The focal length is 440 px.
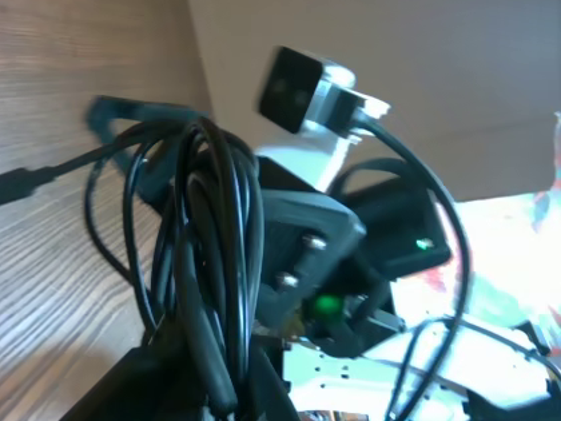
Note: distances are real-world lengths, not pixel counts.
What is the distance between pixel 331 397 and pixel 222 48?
2.280ft

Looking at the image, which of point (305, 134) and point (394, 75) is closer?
point (305, 134)

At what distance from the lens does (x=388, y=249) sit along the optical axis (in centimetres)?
28.4

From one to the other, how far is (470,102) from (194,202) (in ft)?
2.89

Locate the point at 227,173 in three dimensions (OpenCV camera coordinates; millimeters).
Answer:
(-12, -8, 95)

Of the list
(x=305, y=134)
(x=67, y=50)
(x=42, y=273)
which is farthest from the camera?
(x=67, y=50)

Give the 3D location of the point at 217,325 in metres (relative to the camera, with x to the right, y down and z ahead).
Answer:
(-0.013, 0.023, 0.085)

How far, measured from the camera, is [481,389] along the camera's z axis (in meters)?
0.41

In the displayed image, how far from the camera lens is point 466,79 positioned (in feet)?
2.79

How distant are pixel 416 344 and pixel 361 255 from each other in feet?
0.42

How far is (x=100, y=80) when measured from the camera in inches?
19.09

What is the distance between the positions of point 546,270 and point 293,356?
253.5 cm

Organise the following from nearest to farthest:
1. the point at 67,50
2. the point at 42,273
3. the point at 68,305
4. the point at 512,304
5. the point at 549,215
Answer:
the point at 42,273 → the point at 68,305 → the point at 67,50 → the point at 549,215 → the point at 512,304

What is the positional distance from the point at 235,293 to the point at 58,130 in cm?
38.7

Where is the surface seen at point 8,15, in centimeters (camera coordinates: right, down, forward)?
(-23.6, -17.0, 35.0)

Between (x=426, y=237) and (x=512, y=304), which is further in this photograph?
(x=512, y=304)

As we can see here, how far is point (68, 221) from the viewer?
0.40 m

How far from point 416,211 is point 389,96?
0.65 metres

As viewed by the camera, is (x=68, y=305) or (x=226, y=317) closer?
(x=226, y=317)

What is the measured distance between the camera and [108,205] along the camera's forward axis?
1.549 ft

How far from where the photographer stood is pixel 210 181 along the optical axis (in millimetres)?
97

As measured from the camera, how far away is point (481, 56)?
0.84 metres

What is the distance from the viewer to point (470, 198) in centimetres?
93.4
